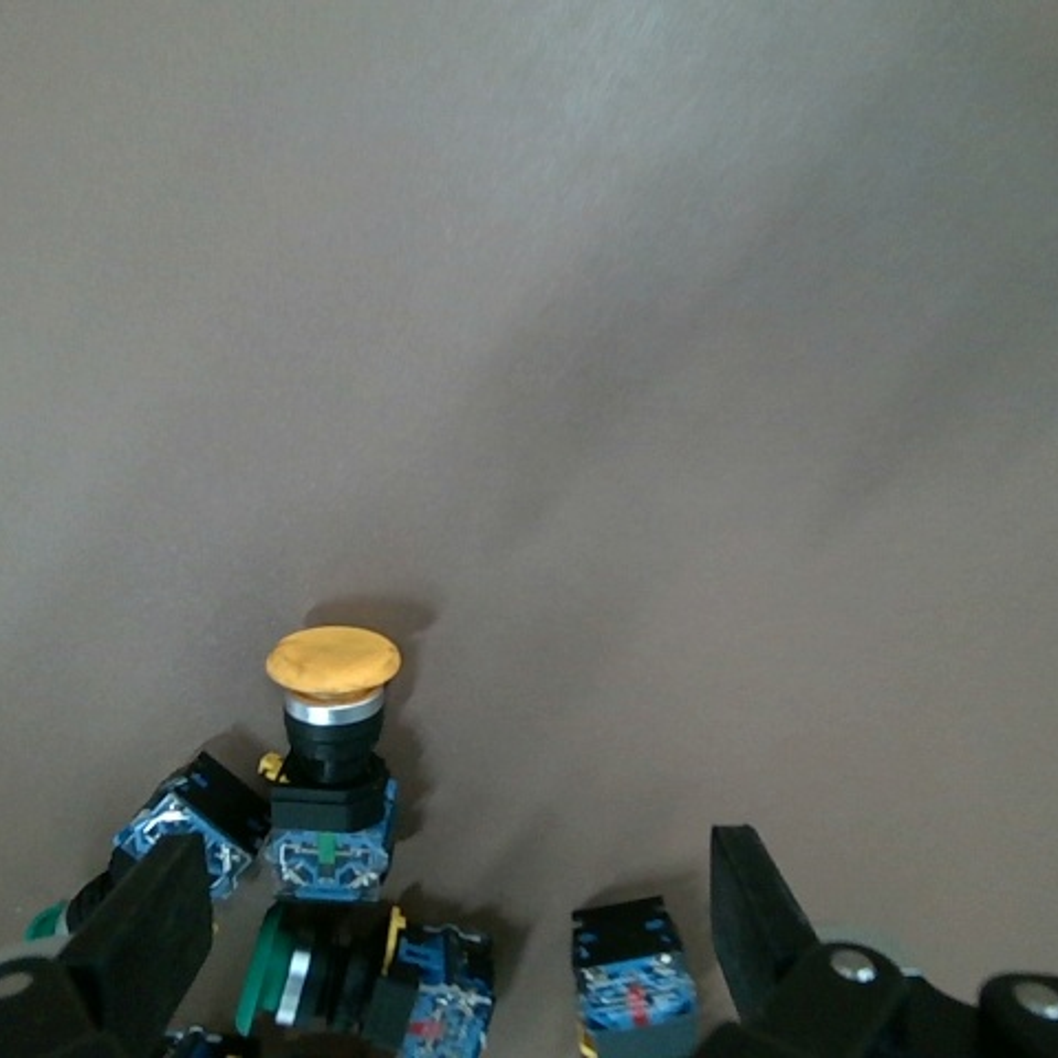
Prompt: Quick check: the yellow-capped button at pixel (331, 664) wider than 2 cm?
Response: yes

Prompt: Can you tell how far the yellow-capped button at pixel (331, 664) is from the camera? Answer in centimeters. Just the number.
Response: 24.2

